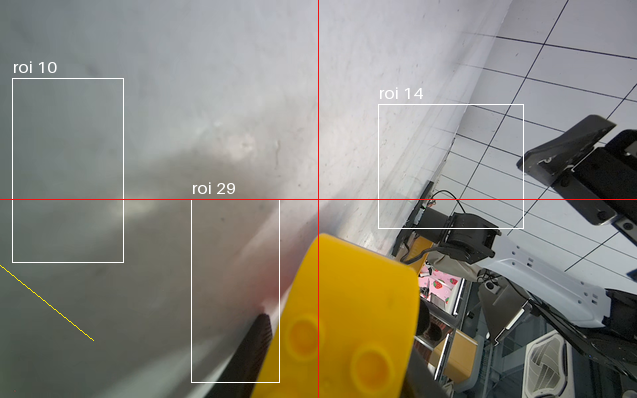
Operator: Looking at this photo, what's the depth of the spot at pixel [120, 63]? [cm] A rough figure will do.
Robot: 3 centimetres
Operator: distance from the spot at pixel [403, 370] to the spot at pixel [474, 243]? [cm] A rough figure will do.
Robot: 44 centimetres
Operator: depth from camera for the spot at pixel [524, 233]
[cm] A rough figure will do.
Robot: 69 centimetres
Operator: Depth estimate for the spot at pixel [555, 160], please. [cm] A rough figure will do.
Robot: 22 centimetres
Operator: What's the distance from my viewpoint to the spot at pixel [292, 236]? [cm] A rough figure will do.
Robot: 9 centimetres
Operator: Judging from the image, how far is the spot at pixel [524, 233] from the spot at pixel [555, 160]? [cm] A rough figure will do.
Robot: 62 centimetres
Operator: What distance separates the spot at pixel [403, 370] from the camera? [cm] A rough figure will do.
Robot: 6 centimetres
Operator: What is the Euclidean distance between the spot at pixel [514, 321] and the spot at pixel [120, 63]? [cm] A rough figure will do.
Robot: 94 centimetres
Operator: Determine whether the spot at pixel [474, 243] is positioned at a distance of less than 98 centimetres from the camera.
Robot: Yes
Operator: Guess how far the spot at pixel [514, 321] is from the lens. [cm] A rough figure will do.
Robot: 68 centimetres
